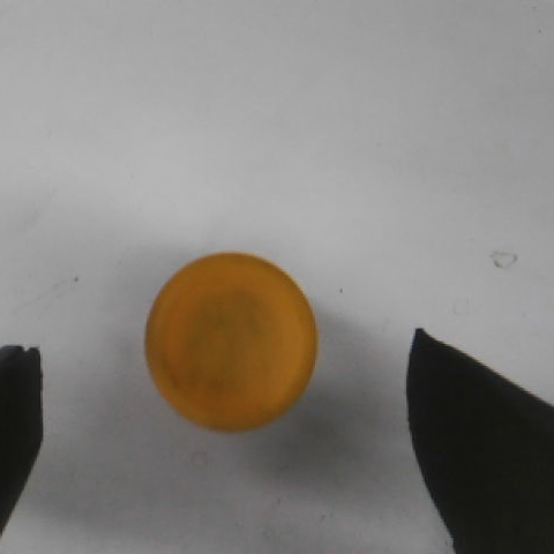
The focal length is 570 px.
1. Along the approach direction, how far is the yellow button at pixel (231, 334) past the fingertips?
1.3 cm
